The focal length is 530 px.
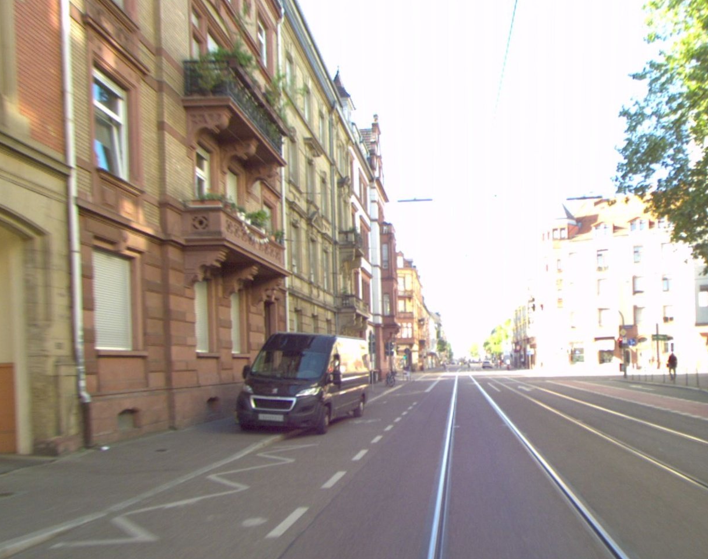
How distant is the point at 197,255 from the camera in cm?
1436

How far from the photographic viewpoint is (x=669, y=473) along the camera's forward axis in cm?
631

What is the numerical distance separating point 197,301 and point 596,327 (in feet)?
175

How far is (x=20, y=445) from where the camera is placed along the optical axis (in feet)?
32.9

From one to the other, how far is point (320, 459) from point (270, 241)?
30.5 ft

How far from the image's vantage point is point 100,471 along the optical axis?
30.9 feet

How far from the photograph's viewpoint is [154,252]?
45.1 feet

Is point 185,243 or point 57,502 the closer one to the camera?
point 57,502

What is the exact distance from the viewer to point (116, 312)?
1259cm

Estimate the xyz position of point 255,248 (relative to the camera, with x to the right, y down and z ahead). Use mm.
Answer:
(-2587, -775, 16498)

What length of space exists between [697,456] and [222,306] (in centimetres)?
1292

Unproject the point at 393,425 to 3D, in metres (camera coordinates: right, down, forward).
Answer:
(1.13, 3.95, 13.93)

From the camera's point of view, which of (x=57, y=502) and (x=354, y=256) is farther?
(x=354, y=256)

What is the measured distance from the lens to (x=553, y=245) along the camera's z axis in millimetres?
62427

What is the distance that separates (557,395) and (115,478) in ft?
58.1

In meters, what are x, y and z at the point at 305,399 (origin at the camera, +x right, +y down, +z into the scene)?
(-1.00, 2.80, 12.40)

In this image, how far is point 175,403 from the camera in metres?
13.3

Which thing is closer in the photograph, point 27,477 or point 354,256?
point 27,477

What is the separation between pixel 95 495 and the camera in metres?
7.82

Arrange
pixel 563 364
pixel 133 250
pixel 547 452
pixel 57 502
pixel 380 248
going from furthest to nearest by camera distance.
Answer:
pixel 563 364
pixel 380 248
pixel 133 250
pixel 547 452
pixel 57 502

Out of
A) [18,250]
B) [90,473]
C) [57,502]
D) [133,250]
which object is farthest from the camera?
[133,250]

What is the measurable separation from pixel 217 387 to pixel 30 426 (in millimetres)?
5895

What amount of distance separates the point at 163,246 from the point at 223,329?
3389 mm
